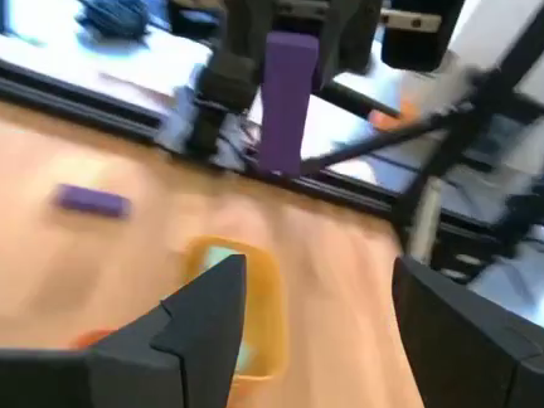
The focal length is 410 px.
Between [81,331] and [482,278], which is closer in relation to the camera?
[81,331]

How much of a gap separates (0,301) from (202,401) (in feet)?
1.276

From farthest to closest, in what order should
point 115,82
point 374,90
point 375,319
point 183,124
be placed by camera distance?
point 374,90 > point 115,82 > point 183,124 > point 375,319

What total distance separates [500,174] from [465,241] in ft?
9.624

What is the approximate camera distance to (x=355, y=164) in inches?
31.19

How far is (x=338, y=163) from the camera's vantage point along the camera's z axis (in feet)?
2.131

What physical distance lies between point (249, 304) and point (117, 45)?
106.47 inches

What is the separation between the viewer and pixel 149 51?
109.71 inches

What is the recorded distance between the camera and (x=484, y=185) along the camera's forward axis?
313.4cm

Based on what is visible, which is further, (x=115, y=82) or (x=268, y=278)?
(x=115, y=82)

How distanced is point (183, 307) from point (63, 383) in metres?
0.038

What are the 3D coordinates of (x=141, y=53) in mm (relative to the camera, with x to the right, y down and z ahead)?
(-865, -1001, 2714)

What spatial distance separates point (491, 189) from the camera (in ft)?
10.312

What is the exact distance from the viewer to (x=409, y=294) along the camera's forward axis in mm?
90

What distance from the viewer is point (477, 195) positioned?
2.935 metres

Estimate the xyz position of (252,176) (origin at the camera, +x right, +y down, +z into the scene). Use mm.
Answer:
(-31, -44, 659)

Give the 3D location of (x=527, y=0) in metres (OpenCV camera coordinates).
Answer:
(1.651, -1.318, 2.555)

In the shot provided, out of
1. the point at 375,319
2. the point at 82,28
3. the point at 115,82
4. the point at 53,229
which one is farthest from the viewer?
the point at 82,28

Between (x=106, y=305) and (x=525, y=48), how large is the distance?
595 mm

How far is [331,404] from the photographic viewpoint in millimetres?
420

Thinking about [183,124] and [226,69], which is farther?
[183,124]

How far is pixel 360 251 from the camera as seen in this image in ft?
2.064

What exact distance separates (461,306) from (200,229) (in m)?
0.480
